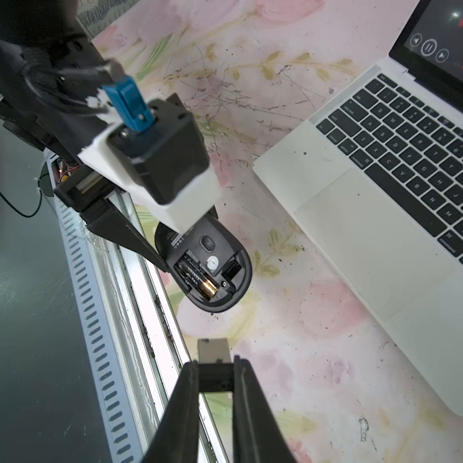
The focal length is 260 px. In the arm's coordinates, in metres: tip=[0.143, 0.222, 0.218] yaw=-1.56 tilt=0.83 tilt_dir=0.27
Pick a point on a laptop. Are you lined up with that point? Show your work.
Laptop: pixel (429, 179)
Spot straight below the gripper: (215, 374)
Error right in the image ~ 0.182 m
Error up in the image ~ 0.153 m
Image right, in the arm's axes = (cos(yaw), sin(yaw)) = (cos(-1.56), sin(-1.56)) = (0.011, -1.000)
Image up, in the arm's axes = (-sin(yaw), cos(yaw)) = (1.000, 0.011)
Move = error right * image right + error up * image up = 0.182 * (0.011, -1.000) + 0.153 * (1.000, 0.011) = (0.155, -0.180) m
Goal = tip + move = (0.143, 0.222) + (0.155, -0.180) = (0.298, 0.042) m
Distance to move = sqrt(0.155**2 + (-0.180)**2) = 0.238 m
Lined up (within 0.02 m)? 0.238 >= 0.02, so no
